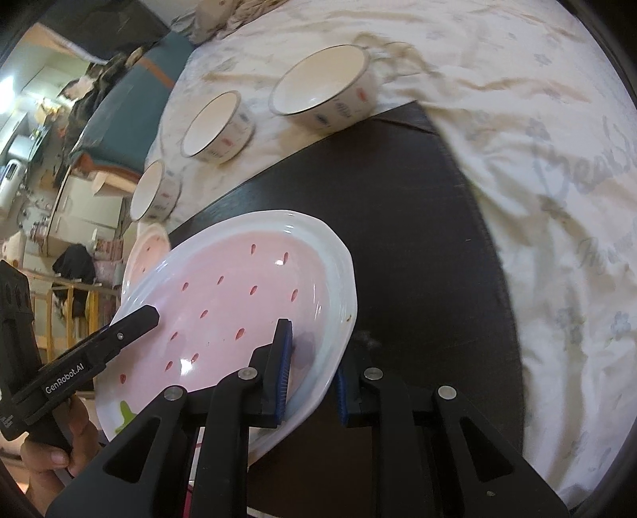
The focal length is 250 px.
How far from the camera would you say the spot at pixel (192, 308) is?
It's about 17.5 centimetres away.
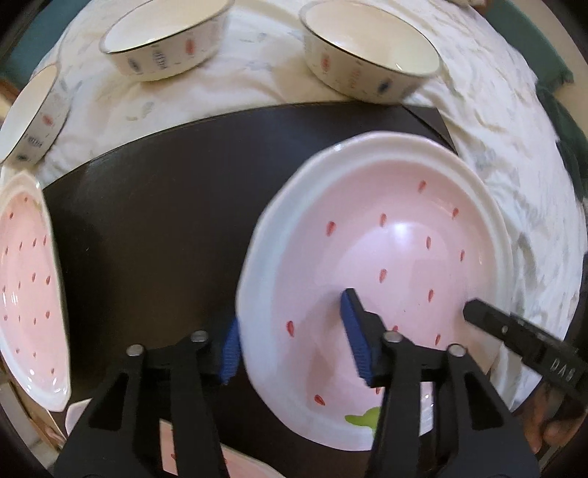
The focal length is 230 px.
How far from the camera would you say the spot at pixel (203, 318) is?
It's about 11.5 centimetres away.
